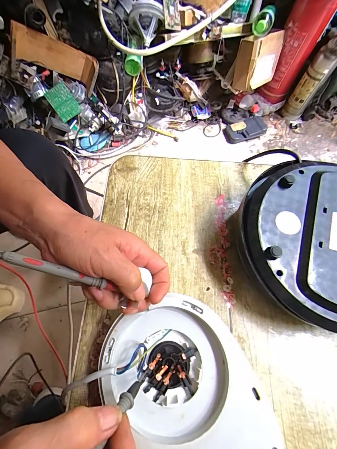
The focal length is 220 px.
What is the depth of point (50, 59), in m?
0.768
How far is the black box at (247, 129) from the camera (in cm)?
99.9
